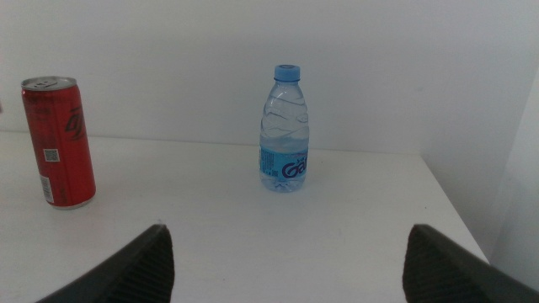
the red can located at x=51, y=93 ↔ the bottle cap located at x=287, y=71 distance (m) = 0.263
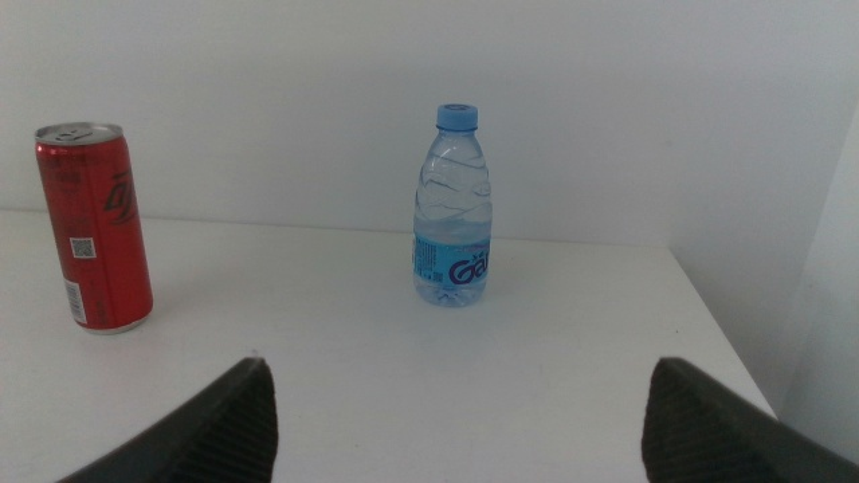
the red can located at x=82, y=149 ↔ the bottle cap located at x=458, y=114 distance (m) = 0.264
